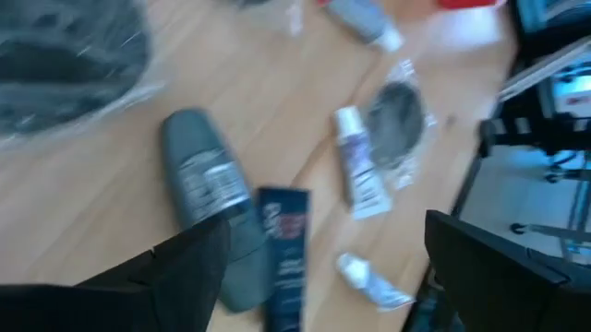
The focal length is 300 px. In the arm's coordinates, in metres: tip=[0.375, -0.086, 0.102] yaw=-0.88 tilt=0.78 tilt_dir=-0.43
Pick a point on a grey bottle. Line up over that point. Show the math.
Grey bottle: at (205, 207)
Going straight down, the gripper lands at: (232, 201)
Error right in the image ≈ -0.015 m
Error up in the image ≈ -0.002 m
Image right, in the arm's axes = (cos(yaw), sin(yaw)) = (cos(-0.88), sin(-0.88)) = (0.637, -0.771)
Image up, in the arm's axes = (-sin(yaw), cos(yaw)) = (0.771, 0.637)
Move = error right × image right + error up × image up = -0.015 × (0.637, -0.771) + (-0.002) × (0.771, 0.637) = (-0.011, 0.010) m
Goal = tip + move = (0.375, -0.086) + (-0.011, 0.010) = (0.364, -0.076) m
Distance to move = √((-0.011)² + 0.010²) = 0.015 m
Already lined up (within 0.02 m)? 0.015 < 0.02, so yes
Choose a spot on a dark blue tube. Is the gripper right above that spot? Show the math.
Dark blue tube: at (283, 258)
Going straight down, the gripper lands at: (232, 201)
Error right in the image ≈ 0.046 m
Error up in the image ≈ -0.046 m
Image right, in the arm's axes = (cos(yaw), sin(yaw)) = (cos(-0.88), sin(-0.88)) = (0.637, -0.771)
Image up, in the arm's axes = (-sin(yaw), cos(yaw)) = (0.771, 0.637)
Move = error right × image right + error up × image up = 0.046 × (0.637, -0.771) + (-0.046) × (0.771, 0.637) = (-0.006, -0.065) m
Goal = tip + move = (0.375, -0.086) + (-0.006, -0.065) = (0.369, -0.151) m
Distance to move = √((-0.006)² + (-0.065)²) = 0.065 m
Lined up (within 0.02 m)? 0.065 ≥ 0.02, so no
